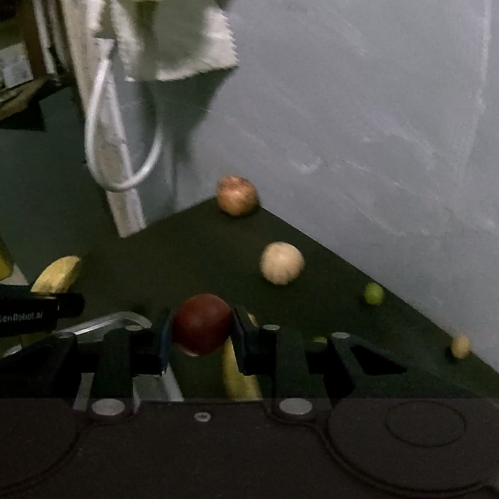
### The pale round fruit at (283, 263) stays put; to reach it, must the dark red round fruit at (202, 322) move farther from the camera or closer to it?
farther

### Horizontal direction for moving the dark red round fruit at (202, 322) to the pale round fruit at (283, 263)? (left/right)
right

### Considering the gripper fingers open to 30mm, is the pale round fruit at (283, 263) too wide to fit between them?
Yes

